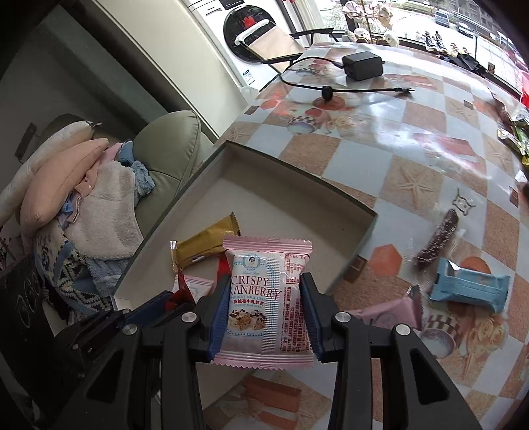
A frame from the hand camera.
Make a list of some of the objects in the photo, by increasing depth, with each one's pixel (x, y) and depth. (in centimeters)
- pink snack wrapper: [406, 310], 12.2 cm
- pink snack wrapper: [198, 287], 19.8 cm
- gold snack wrapper: [208, 242], 21.0 cm
- shallow cardboard box: [267, 196], 22.5 cm
- beige towel: [105, 227], 44.0 cm

